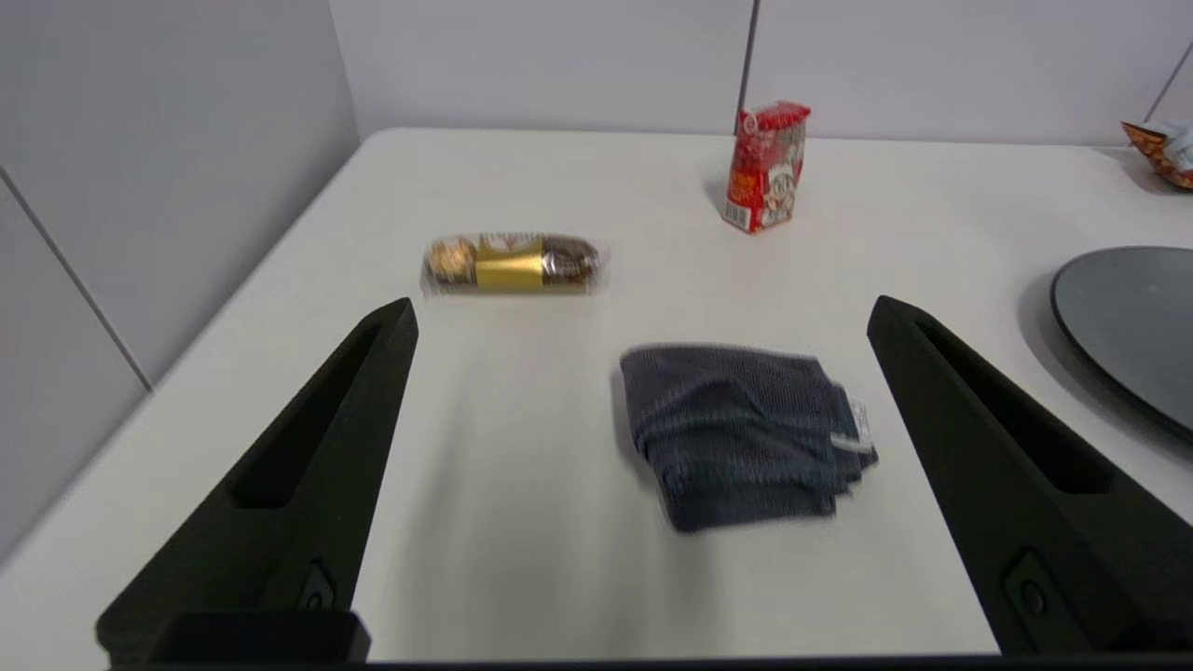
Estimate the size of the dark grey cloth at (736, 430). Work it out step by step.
Actual size ≈ 10.1 cm
Edges: (635, 443), (852, 416)
Size in the image = √((852 − 635)² + (443 − 416)²) = 219 px
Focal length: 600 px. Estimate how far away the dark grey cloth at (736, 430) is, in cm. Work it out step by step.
Depth = focal length × actual size / size in the image = 600 × 10.1 / 219 = 27.7 cm
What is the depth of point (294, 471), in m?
0.084
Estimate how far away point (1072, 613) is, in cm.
7.1
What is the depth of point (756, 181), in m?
0.447
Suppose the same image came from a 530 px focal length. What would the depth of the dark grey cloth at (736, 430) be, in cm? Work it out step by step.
Depth = focal length × actual size / size in the image = 530 × 10.1 / 219 = 24.4 cm
